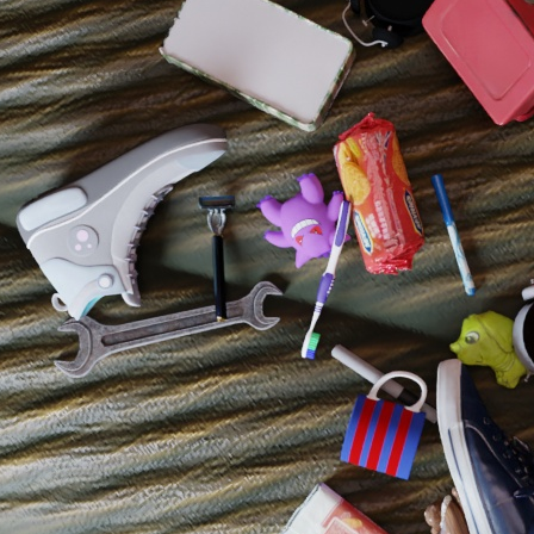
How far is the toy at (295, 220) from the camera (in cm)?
122.3
